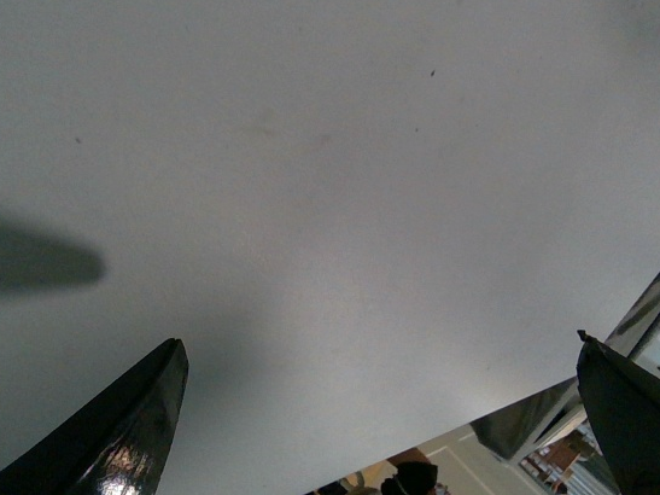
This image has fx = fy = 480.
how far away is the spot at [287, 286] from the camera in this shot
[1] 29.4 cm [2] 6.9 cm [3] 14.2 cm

3

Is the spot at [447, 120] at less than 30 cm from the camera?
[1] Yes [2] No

1

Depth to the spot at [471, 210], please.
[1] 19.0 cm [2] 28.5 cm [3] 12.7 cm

1

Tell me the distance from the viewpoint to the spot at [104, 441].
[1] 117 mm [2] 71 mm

2

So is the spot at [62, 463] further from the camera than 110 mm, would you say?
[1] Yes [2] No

2

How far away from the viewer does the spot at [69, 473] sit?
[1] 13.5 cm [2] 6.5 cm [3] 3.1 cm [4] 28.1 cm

2

